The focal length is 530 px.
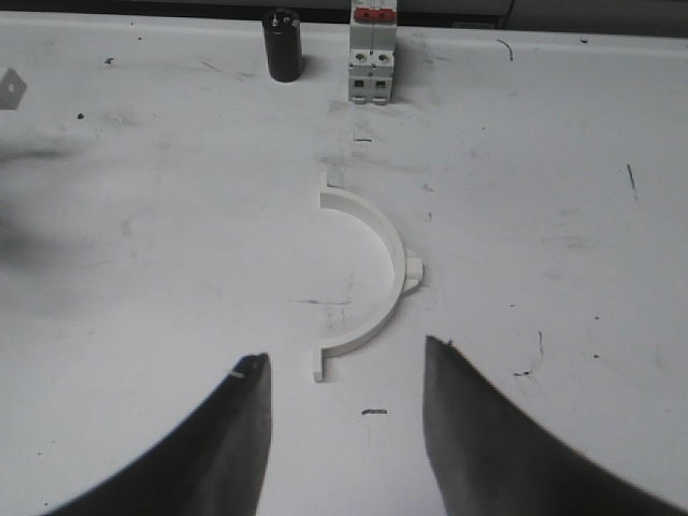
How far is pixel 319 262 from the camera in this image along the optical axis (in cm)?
38.0

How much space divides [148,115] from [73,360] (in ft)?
0.685

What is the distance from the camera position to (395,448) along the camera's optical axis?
0.319 meters

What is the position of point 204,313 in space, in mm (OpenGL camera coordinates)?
(-92, -46, -361)

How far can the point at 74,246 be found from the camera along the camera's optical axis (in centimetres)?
38.4

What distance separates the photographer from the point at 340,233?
392 millimetres

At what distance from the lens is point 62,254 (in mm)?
381

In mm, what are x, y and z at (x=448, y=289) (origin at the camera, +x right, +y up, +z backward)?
(76, -31, -370)

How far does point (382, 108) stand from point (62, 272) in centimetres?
27.8

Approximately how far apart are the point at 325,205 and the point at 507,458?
33.6 cm

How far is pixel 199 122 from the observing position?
442mm

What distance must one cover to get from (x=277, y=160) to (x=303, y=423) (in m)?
0.204

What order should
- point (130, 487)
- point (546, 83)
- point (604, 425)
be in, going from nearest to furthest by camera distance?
point (130, 487) < point (604, 425) < point (546, 83)

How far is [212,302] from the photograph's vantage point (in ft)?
1.197

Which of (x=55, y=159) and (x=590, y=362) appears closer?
(x=590, y=362)

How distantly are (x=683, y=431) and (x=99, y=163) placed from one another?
1.463 ft

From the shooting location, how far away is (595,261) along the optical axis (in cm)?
38.0

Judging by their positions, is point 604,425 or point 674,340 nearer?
point 604,425

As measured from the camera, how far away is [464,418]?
0.086m

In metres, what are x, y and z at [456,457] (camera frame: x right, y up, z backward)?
(0.020, -0.036, -0.092)

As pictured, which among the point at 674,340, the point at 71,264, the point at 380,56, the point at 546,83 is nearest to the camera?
the point at 674,340

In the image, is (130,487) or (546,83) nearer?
(130,487)

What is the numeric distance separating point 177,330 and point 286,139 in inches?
6.95
